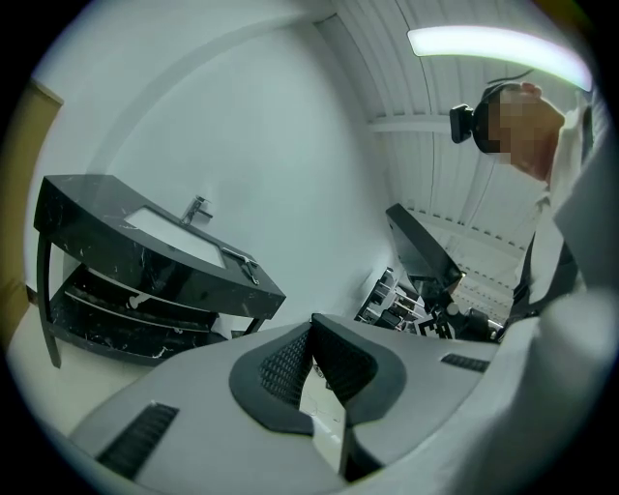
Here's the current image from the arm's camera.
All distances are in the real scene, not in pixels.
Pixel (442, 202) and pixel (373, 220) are one hundred sixteen centimetres apart.
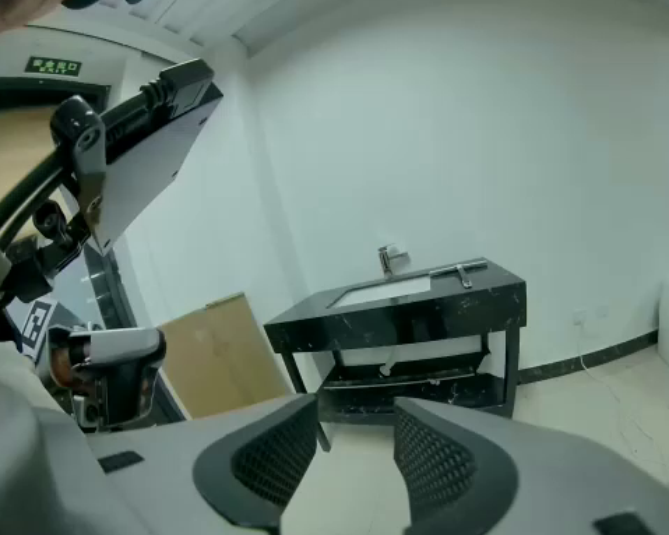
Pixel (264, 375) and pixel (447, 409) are one hundred thirty-three centimetres apart.
